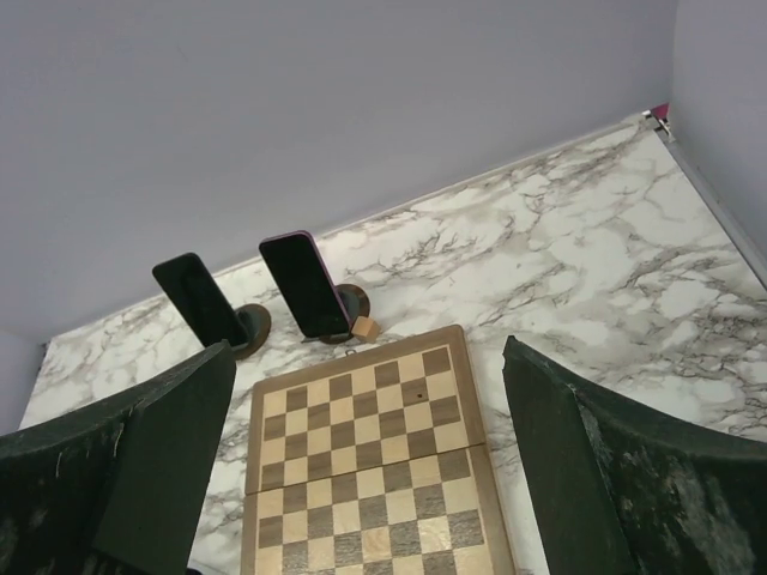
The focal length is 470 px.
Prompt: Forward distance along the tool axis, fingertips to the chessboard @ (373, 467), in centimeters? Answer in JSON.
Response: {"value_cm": 10}

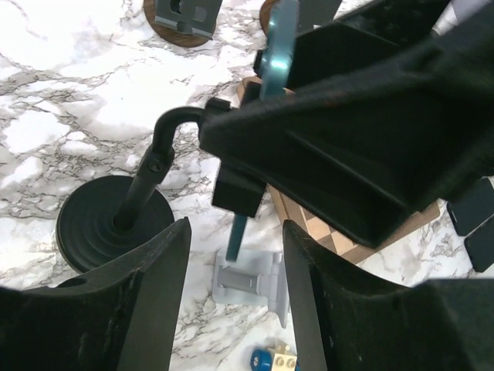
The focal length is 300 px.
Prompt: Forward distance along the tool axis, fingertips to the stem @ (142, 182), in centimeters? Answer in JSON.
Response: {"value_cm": 6}

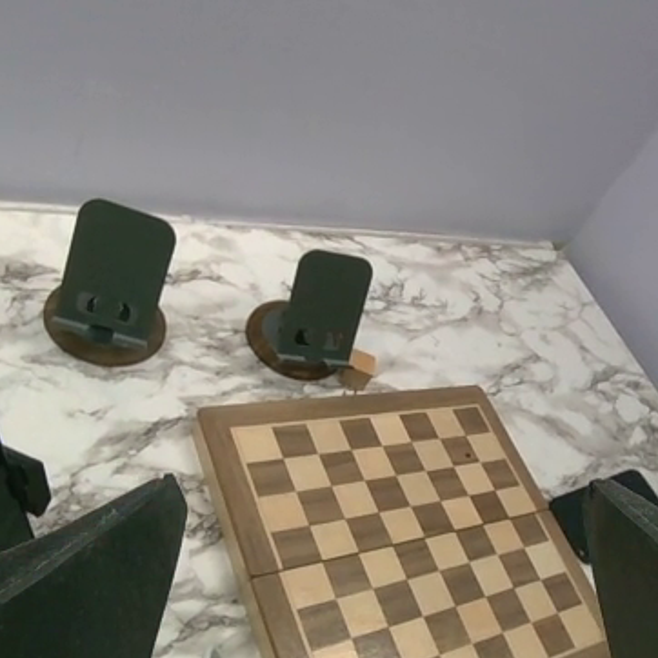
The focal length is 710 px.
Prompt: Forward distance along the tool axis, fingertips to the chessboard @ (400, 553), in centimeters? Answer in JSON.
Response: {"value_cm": 18}

